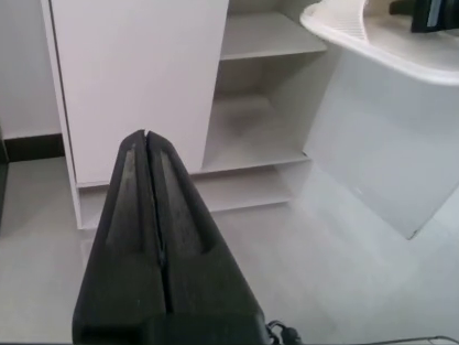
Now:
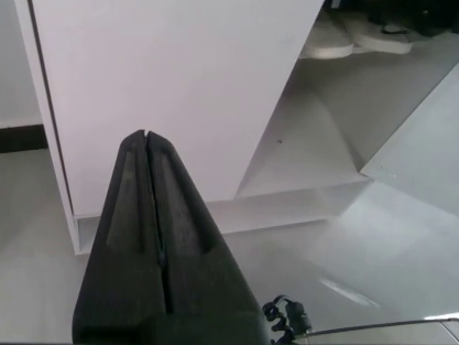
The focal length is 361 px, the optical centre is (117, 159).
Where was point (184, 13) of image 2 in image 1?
[143, 14]
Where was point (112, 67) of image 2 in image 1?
[101, 51]
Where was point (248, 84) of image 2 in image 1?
[193, 65]
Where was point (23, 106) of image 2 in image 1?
[38, 120]
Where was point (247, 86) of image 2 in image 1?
[192, 67]
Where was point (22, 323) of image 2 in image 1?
[34, 280]
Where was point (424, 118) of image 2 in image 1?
[332, 99]
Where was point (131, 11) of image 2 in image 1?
[111, 13]
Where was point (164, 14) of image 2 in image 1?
[131, 15]
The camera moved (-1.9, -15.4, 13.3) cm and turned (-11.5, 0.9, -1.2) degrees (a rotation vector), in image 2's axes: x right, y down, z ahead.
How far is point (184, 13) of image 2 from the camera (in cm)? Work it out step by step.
In image 1: (143, 14)
Lens distortion: small
With the camera's turn undone = (143, 14) rotated by (11.5, -0.9, 1.2) degrees = (144, -78)
Shift in y = -78 − 13 = -91 px
Pixels from centre = -78 − 159 = -237 px
Depth = (focal length × move down − pixels from centre × move ahead) / shift = (361 × (-15.4) − (-237) × 13.3) / (-91) = (-5559.4 − (-3152.1)) / (-91) = -2407.3 / (-91) = 26.5 cm
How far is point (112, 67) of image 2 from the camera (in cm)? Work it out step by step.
In image 1: (101, 51)
Lens distortion: small
With the camera's turn undone = (101, 51) rotated by (11.5, -0.9, 1.2) degrees = (97, -35)
Shift in y = -35 − 67 = -102 px
Pixels from centre = -35 − 159 = -194 px
Depth = (focal length × move down − pixels from centre × move ahead) / shift = (361 × (-15.4) − (-194) × 13.3) / (-102) = (-5559.4 − (-2580.2)) / (-102) = -2979.2 / (-102) = 29.2 cm
